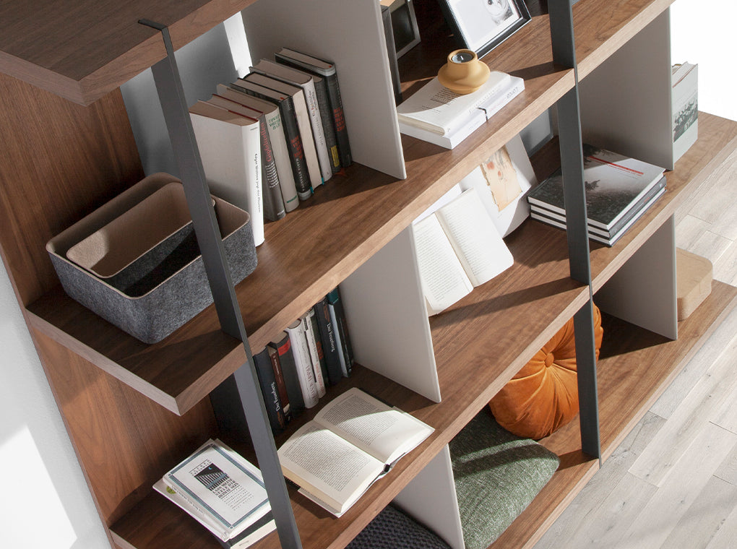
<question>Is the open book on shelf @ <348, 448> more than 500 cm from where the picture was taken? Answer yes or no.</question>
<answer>no</answer>
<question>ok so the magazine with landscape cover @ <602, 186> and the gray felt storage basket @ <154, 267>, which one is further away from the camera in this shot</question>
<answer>the magazine with landscape cover</answer>
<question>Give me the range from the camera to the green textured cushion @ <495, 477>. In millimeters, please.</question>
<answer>2627 mm</answer>
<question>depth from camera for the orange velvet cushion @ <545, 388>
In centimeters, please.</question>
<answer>266.4 cm</answer>
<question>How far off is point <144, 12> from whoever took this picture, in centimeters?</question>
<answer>169.9 cm</answer>
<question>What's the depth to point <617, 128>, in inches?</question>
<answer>108.4 in</answer>
